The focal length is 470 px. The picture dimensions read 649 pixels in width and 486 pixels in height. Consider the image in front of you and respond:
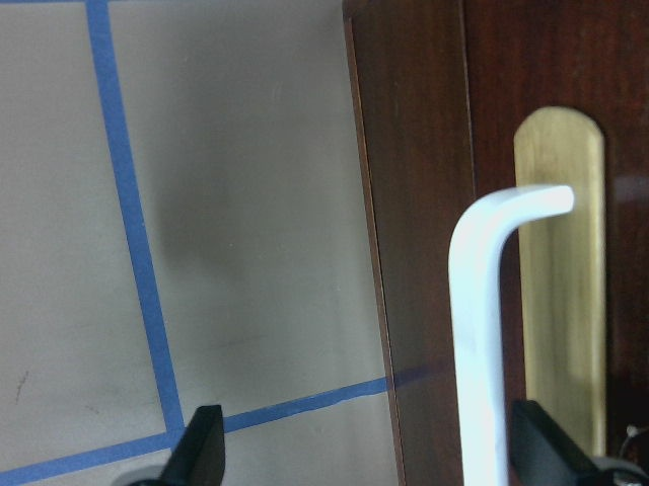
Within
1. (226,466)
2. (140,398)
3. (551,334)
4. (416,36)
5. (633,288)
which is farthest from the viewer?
(226,466)

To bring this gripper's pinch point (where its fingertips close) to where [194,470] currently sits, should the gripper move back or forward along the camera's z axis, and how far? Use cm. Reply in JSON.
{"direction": "back", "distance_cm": 4.6}

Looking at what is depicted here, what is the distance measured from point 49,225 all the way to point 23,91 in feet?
0.213

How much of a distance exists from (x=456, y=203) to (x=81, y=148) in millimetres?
184

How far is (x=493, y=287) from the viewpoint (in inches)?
4.87

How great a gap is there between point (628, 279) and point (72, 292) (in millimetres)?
244

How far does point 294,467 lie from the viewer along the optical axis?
29.7 cm

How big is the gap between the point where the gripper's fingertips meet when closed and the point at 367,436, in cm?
16.5

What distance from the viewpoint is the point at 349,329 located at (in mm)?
293

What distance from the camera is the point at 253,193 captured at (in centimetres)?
26.3

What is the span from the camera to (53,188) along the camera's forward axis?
0.769ft

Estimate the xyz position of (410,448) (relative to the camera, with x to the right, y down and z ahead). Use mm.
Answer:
(51, 125, 289)

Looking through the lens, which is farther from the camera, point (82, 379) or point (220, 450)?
point (82, 379)

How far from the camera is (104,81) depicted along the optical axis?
9.20 inches

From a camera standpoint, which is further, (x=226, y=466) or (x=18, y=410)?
(x=226, y=466)

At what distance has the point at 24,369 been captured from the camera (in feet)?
0.798

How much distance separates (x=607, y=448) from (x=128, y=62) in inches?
10.03

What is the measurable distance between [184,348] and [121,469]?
7.8 centimetres

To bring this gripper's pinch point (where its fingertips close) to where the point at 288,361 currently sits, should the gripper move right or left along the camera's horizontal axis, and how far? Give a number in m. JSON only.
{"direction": "left", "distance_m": 0.036}

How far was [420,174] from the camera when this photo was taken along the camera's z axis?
0.700 ft

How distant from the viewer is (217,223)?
10.24 inches

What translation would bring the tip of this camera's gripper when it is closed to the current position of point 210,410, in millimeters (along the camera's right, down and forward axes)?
(-47, -8, -21)

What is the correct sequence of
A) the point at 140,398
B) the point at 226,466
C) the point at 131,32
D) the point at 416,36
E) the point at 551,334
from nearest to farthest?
1. the point at 551,334
2. the point at 416,36
3. the point at 131,32
4. the point at 140,398
5. the point at 226,466

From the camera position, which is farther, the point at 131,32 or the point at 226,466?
the point at 226,466

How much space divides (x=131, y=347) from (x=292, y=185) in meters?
0.126

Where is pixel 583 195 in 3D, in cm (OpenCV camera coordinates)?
(6.6, -1.3, 12.1)

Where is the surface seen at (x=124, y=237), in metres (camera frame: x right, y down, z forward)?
(-0.107, -0.004, 0.247)
